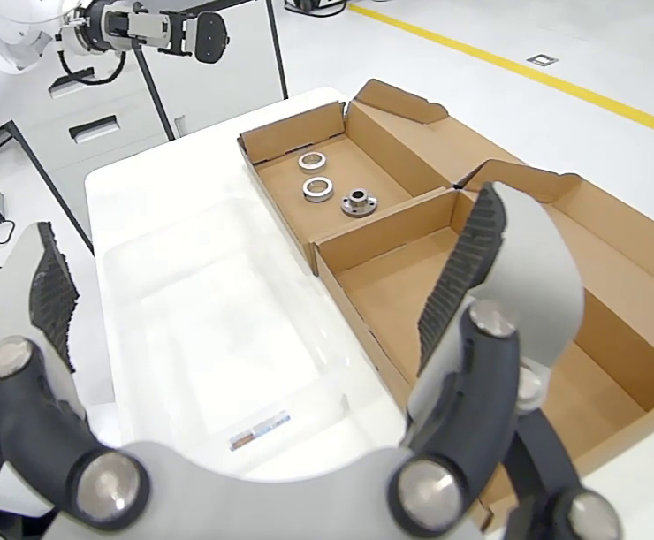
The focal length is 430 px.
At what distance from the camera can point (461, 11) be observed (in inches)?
119.64

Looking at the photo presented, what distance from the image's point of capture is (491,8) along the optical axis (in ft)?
9.927

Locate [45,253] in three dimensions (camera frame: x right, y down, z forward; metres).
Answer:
(-0.069, -0.003, 0.096)

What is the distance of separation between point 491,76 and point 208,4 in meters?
1.977

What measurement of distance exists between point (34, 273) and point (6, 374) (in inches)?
1.09

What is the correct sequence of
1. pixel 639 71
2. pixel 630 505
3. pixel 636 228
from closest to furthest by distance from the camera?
pixel 630 505 → pixel 636 228 → pixel 639 71

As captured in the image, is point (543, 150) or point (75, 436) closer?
point (75, 436)

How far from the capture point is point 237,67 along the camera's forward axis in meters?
1.076

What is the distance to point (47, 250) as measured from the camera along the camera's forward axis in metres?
0.097

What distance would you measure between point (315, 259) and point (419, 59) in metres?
2.522

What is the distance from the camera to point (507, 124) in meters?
2.088

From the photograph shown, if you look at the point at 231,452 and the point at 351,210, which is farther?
the point at 351,210

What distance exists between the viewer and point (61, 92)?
0.895m

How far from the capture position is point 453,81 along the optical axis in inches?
94.25

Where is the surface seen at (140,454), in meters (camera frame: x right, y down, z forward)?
(-0.028, 0.027, 0.064)

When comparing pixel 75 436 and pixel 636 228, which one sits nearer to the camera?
pixel 75 436

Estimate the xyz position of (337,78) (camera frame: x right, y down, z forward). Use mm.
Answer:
(52, -1219, 2575)

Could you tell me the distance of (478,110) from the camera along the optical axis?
2183 mm

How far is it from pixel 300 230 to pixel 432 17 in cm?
315.1

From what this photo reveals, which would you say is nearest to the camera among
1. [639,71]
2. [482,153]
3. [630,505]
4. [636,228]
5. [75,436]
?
[75,436]

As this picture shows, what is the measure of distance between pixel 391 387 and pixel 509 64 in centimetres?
260.7

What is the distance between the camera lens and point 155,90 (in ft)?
3.306

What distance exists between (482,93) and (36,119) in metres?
2.165
